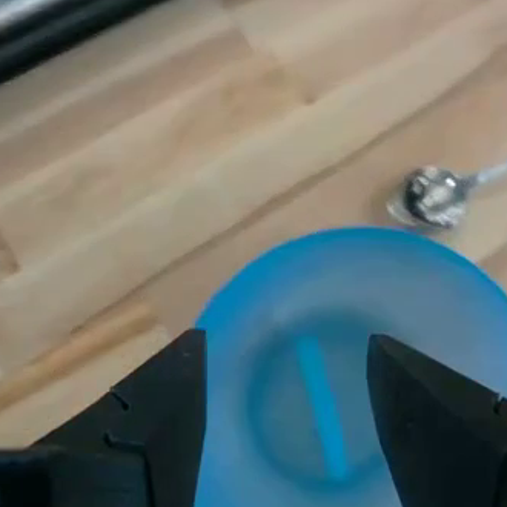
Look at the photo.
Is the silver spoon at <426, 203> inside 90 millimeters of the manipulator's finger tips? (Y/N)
N
